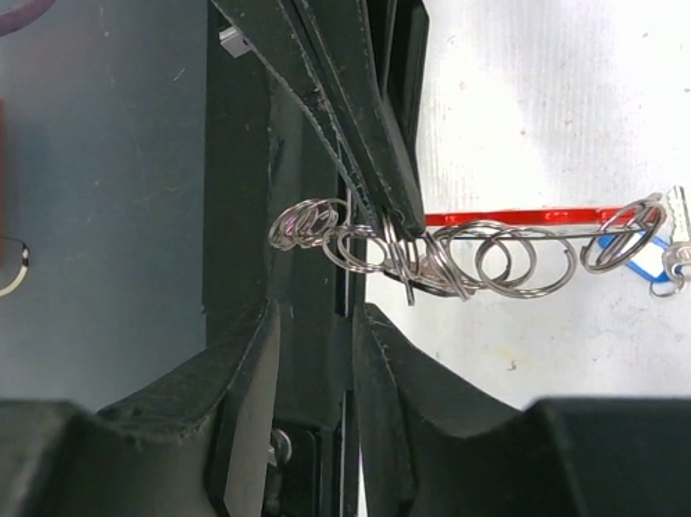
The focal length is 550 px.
tool tip to the blue-tagged key at [648, 265] along axis: 4 inches
left or right the blue-tagged key at [648, 265]: Right
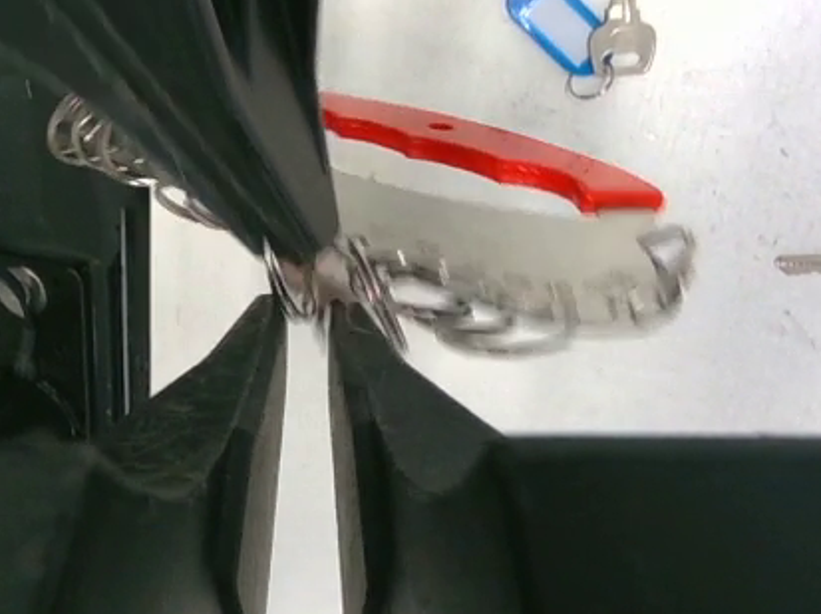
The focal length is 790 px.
tool tip to the blue-tagged key at [549, 12] along axis: 7 inches
left or right the blue-tagged key at [549, 12]: Right
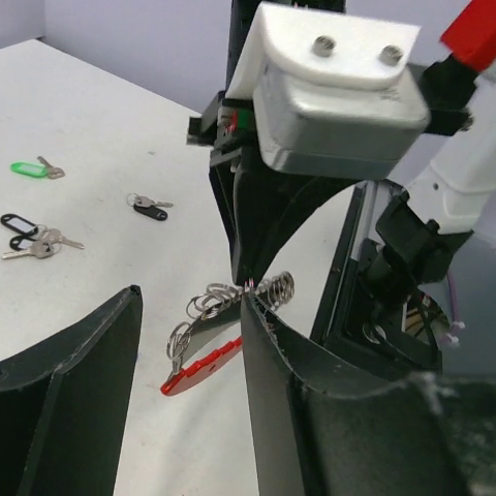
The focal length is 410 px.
tool tip to the black-tagged key at [153, 212] along axis: 12 inches
left or right the black-tagged key at [153, 212]: Left
